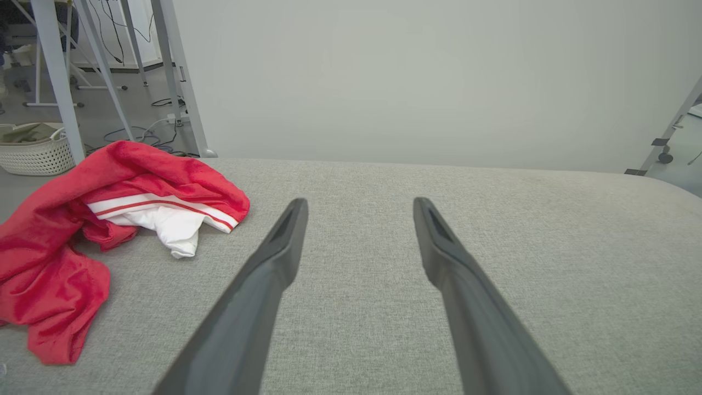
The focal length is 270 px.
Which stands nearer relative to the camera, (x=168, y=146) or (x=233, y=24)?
(x=233, y=24)

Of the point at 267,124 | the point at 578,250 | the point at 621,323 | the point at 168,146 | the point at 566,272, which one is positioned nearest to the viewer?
the point at 621,323

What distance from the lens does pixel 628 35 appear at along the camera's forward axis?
0.513m

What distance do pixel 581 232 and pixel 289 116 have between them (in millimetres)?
598

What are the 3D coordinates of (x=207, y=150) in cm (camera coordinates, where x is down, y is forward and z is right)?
(-10.5, 73.0, -38.8)

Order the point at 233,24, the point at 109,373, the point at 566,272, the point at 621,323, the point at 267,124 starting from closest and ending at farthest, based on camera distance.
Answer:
1. the point at 109,373
2. the point at 621,323
3. the point at 566,272
4. the point at 233,24
5. the point at 267,124

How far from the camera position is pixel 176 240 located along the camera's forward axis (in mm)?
257

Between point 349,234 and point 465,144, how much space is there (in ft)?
1.645

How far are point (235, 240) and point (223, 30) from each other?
0.501 meters

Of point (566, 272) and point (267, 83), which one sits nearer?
point (566, 272)

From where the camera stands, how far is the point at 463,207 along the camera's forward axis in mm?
355

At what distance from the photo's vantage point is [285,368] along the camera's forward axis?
191 mm

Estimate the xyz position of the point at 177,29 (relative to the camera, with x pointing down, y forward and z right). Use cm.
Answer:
(-34.4, 56.4, -37.1)

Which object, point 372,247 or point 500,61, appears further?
point 500,61

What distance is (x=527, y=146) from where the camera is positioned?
665mm

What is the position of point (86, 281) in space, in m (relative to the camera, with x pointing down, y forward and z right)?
(0.080, 0.219, -0.224)

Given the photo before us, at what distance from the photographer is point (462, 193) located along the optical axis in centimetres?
38.7

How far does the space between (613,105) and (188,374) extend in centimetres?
87.5

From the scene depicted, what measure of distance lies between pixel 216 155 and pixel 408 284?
0.669 metres

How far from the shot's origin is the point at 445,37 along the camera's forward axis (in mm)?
544

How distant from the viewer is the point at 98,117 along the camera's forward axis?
4.945ft

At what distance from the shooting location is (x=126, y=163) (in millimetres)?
274

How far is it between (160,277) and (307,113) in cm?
49.3
